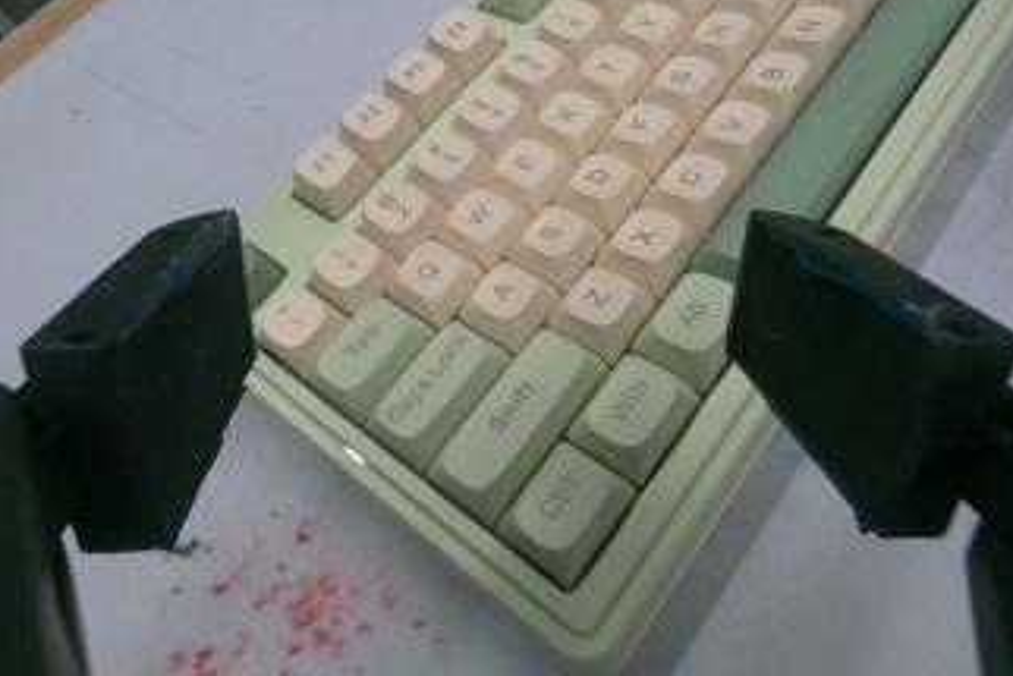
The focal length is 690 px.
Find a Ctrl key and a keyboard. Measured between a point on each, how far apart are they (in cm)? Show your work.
Ctrl key: pixel (567, 507), depth ≈ 12.6 cm
Keyboard: pixel (608, 602), depth ≈ 12.3 cm
Difference across the image ≈ 1.7 cm
Depth difference = 12.6 − 12.3 = 0.3 cm
Straight-line distance = √(difference across the image² + depth difference²) = √(1.7² + 0.3²) = 1.7 cm
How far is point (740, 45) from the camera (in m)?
0.176
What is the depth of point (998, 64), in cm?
17.0
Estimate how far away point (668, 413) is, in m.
0.131
